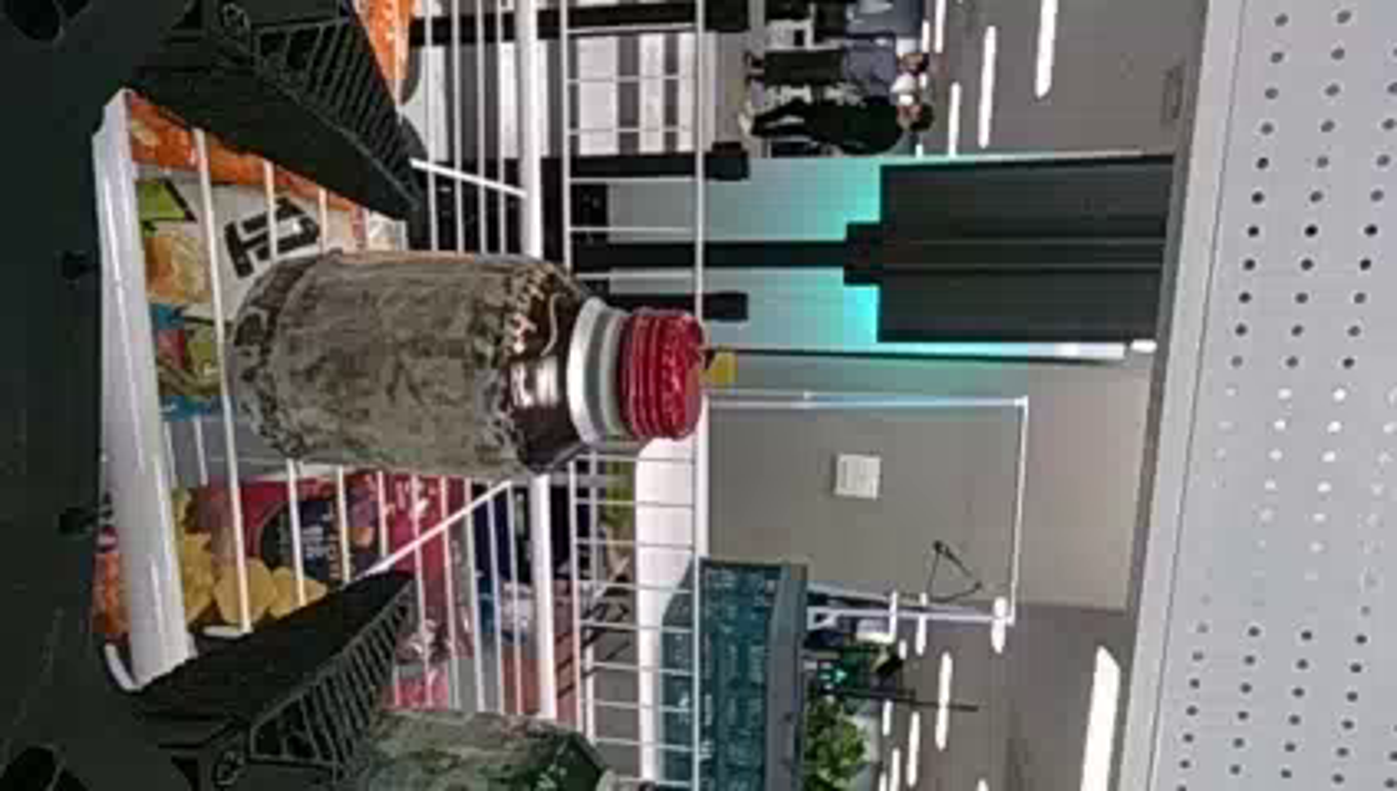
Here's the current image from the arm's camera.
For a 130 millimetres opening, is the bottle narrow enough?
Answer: Yes.
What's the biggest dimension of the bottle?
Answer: 134 millimetres.
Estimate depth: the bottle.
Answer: 186 millimetres.
